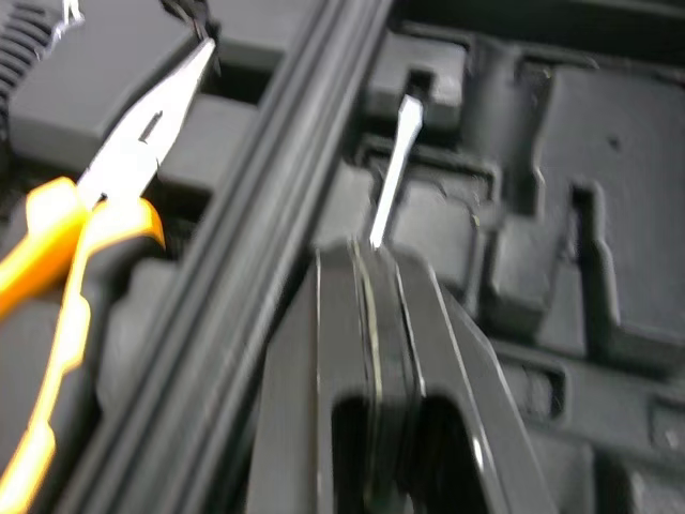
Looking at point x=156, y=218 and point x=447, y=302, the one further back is point x=156, y=218.
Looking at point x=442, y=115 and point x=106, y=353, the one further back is point x=442, y=115.
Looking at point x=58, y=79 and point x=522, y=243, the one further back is point x=58, y=79.
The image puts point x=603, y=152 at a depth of 111 mm.
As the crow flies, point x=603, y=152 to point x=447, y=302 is 73 mm.
